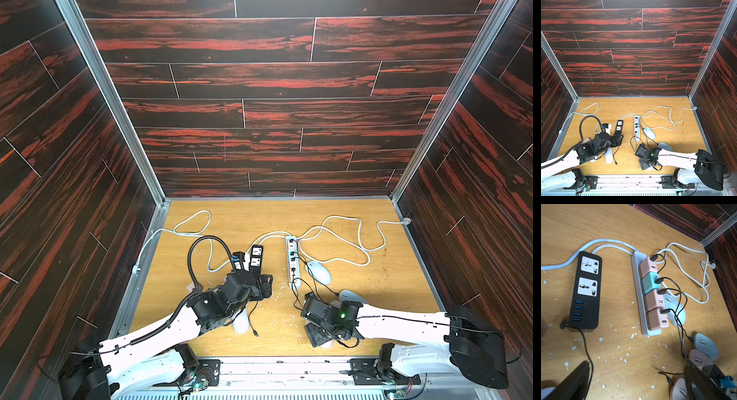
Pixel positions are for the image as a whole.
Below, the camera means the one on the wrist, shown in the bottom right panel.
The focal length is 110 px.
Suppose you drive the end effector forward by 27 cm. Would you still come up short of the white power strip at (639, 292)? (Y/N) N
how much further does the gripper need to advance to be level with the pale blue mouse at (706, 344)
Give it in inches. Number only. 7.3
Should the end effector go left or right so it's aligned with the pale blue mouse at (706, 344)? right
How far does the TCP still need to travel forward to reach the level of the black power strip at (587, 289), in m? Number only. 0.142
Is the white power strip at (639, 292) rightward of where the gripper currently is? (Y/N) Y
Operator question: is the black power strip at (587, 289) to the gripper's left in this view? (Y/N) Y
